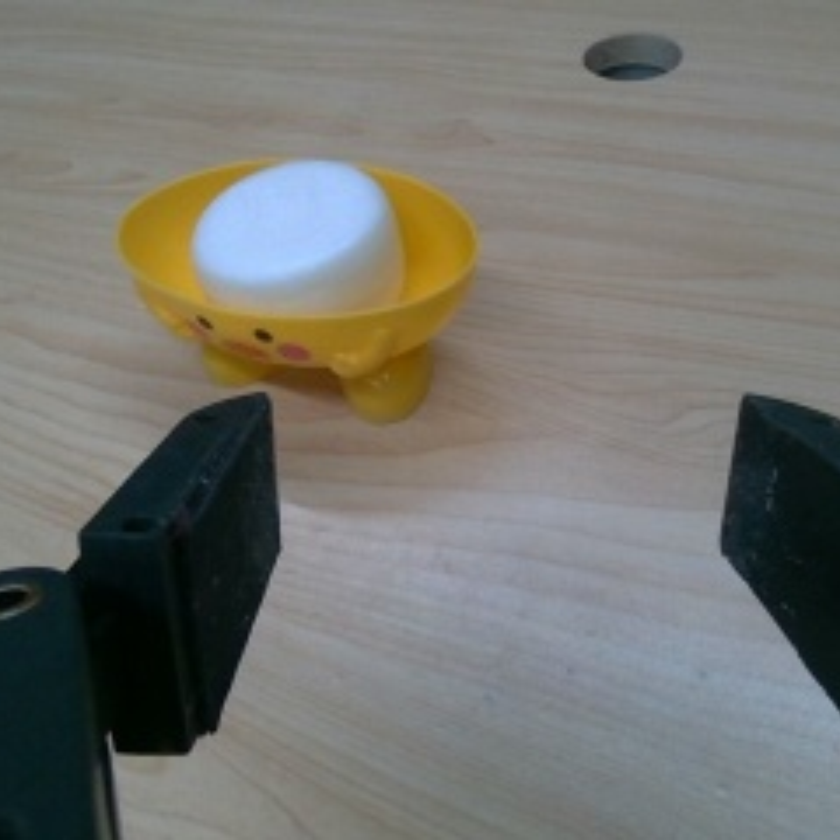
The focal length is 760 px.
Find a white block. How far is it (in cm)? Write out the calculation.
Pixel: (299, 229)
Edge pixels: (194, 238), (397, 238)
Apparent span = 397 − 194 = 203 px
Real span ≈ 6.3 cm
Depth = focal length × real span ÷ apparent span = 760 × 6.3 ÷ 203 = 23.6 cm
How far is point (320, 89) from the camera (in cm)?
41.2
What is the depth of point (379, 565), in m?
0.225
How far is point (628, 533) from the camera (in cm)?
22.1
